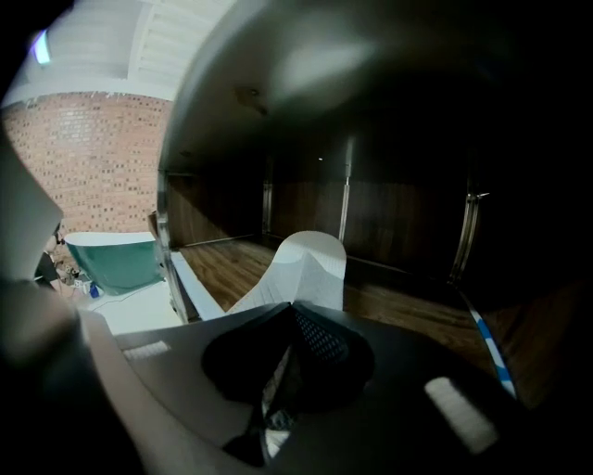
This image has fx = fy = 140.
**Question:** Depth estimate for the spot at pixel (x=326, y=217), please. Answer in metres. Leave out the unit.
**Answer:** 0.471

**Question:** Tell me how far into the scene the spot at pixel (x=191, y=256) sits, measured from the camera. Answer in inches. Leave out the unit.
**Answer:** 12.5

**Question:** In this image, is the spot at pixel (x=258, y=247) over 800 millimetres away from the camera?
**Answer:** No

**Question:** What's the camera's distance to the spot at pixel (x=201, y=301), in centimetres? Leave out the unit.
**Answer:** 18.0

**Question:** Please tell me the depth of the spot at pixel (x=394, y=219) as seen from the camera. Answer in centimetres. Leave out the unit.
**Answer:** 34.1

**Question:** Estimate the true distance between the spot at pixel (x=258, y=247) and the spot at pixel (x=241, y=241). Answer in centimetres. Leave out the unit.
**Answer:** 8.9

